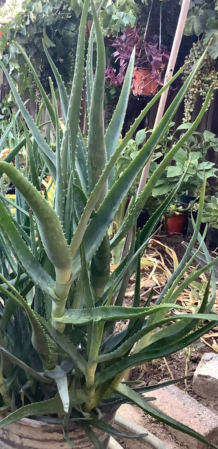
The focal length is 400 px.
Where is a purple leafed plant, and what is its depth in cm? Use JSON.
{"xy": [142, 56], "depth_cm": 271.4}
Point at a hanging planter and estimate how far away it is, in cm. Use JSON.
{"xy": [143, 82], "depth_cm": 266.4}
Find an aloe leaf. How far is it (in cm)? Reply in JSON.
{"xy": [122, 182], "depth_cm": 97.5}
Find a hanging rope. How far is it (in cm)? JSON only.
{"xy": [160, 25], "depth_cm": 262.6}
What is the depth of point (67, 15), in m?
2.953
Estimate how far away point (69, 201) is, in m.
1.026
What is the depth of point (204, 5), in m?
2.552
